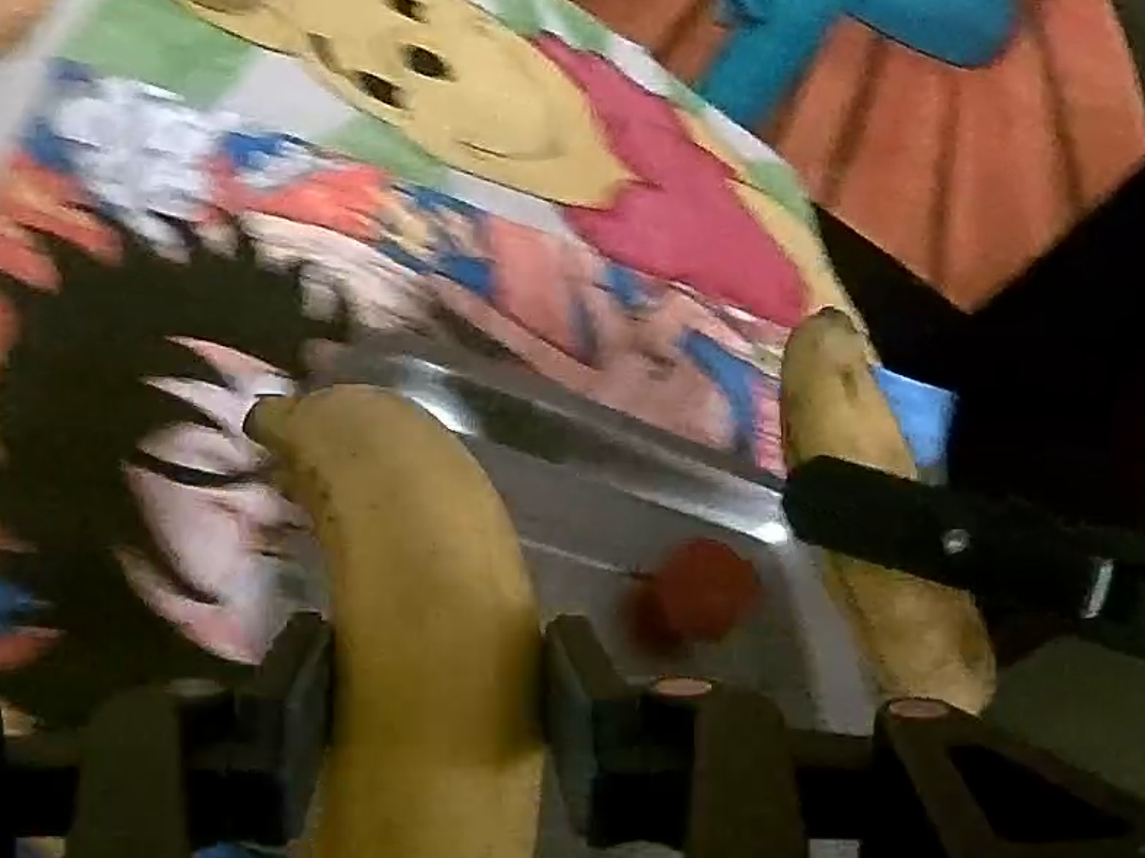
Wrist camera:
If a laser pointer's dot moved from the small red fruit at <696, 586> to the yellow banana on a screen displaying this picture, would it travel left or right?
Left.

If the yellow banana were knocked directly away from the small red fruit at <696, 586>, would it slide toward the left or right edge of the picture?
Left.

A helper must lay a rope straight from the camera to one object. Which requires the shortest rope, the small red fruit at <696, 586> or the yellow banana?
The yellow banana.

